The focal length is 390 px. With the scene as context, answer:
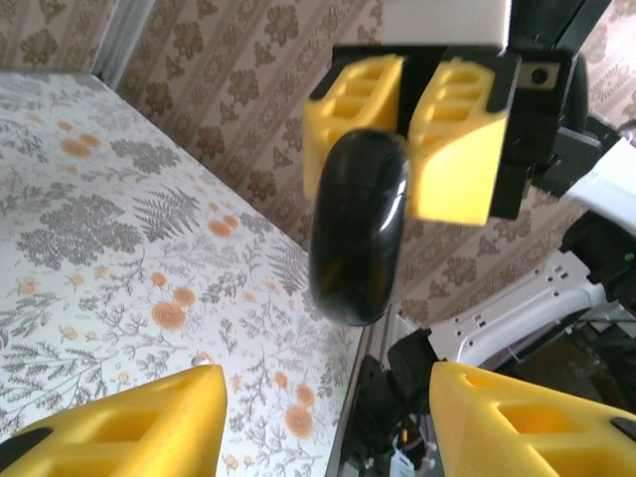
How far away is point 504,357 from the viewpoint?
0.777m

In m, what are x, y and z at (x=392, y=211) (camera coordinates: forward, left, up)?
(0.081, -0.015, 0.006)

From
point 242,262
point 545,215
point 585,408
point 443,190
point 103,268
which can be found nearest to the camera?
point 585,408

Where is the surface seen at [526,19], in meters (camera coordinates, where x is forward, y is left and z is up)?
(0.191, -0.102, 0.110)

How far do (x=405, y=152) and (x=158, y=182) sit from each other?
62.0cm

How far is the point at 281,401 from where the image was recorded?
1.554ft

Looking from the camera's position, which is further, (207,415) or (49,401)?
(49,401)

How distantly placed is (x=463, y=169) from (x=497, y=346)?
16.27 inches

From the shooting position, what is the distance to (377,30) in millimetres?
662

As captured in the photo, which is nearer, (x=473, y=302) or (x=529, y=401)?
(x=529, y=401)

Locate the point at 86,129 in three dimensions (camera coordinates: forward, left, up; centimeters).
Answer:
(61.4, 37.6, 17.5)

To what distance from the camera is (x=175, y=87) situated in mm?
789

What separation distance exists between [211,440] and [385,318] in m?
0.729

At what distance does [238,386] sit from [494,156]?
0.420 meters

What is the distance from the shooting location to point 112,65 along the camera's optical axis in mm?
785

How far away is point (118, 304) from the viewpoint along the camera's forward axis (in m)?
0.428

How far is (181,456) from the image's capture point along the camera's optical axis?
6.3 centimetres

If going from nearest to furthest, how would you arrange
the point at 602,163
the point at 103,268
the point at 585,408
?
the point at 585,408 → the point at 602,163 → the point at 103,268

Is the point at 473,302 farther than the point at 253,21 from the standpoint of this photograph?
Yes

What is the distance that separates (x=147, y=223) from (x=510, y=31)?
1.642 feet

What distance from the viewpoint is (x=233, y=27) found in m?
0.718

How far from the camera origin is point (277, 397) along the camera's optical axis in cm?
47.5

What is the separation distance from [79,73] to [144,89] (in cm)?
12.0
